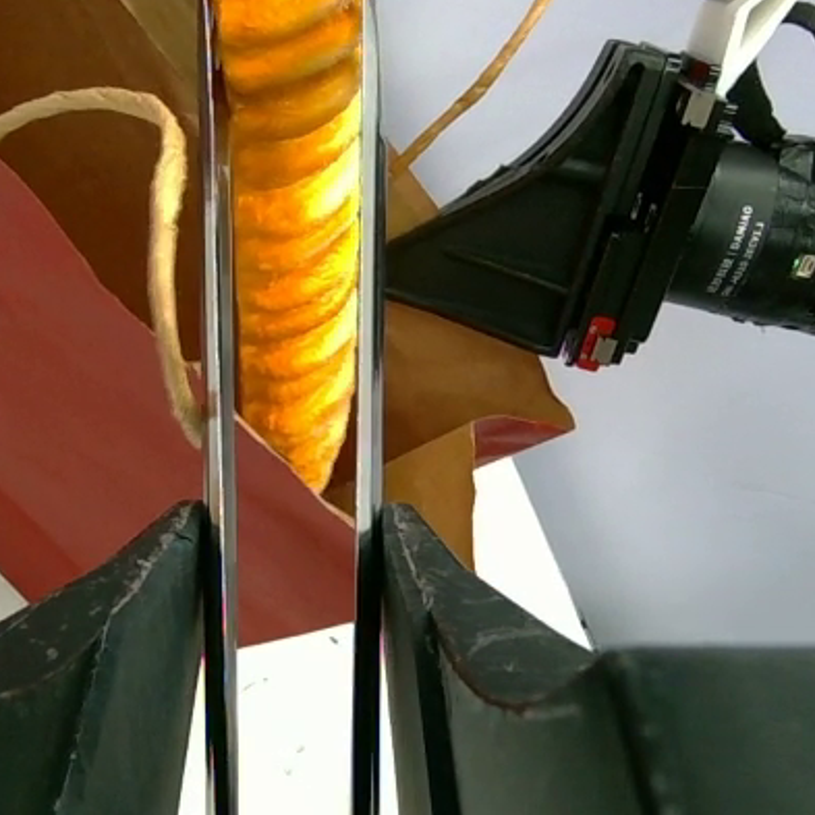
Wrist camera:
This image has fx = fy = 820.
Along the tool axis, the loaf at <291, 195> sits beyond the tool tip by 5.9 cm.
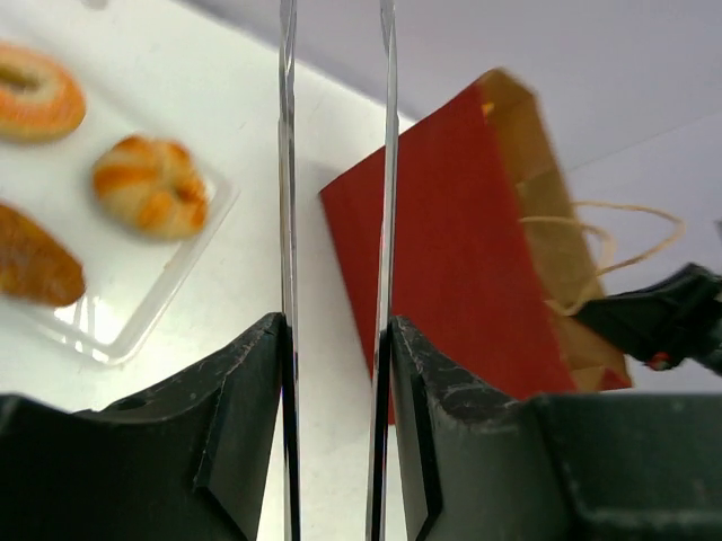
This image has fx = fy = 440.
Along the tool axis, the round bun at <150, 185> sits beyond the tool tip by 23.4 cm.
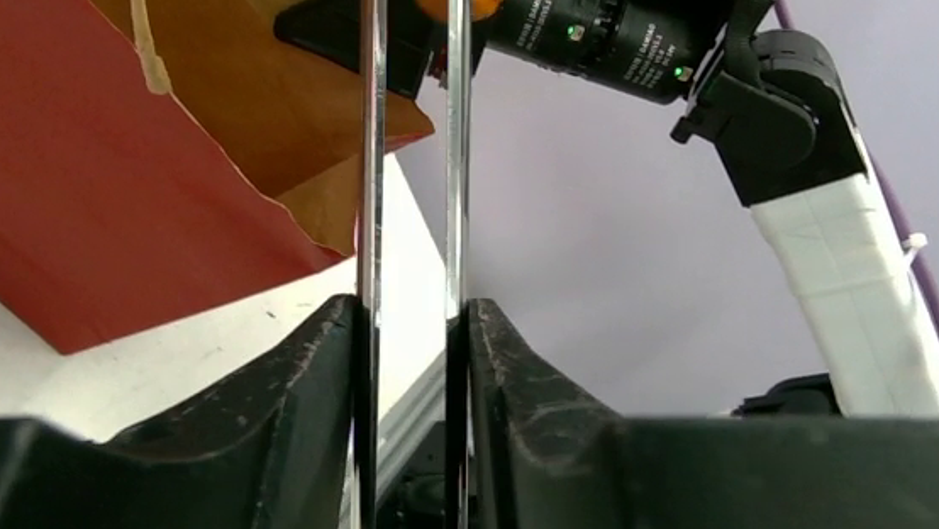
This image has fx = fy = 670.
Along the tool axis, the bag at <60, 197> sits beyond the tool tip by 12.5 cm.
